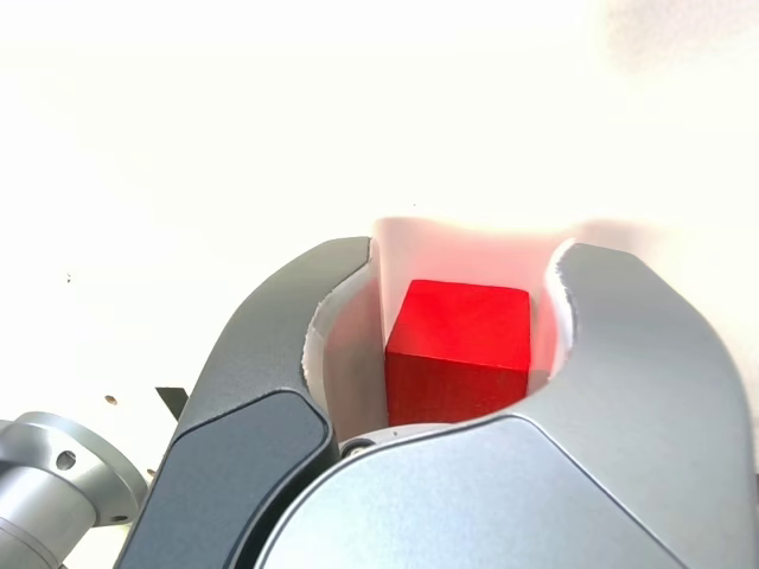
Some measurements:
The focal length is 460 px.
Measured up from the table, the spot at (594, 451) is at 9.5 centimetres.
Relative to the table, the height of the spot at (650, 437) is 9.1 centimetres.
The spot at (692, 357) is 7.5 centimetres above the table.
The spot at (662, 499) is 10.0 centimetres above the table.
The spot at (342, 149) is 0.0 centimetres above the table.
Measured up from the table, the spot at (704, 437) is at 9.0 centimetres.
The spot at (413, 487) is 10.4 centimetres above the table.
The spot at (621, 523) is 10.3 centimetres above the table.
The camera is 13.7 centimetres above the table.
